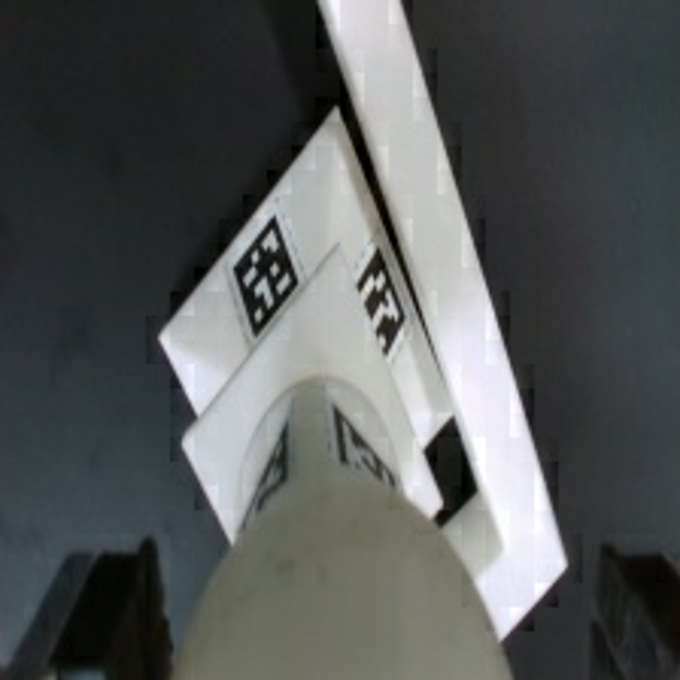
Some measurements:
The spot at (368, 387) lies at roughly sixteen centimetres from the camera.
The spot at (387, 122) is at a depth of sixteen centimetres.
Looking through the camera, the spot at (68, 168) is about eighteen centimetres away.
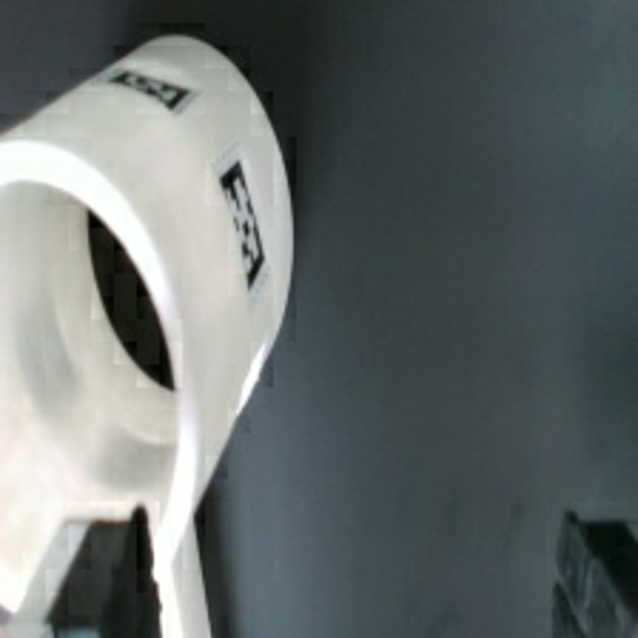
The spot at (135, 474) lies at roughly fourteen centimetres from the camera.
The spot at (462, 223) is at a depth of nineteen centimetres.
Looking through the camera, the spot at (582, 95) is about eighteen centimetres away.
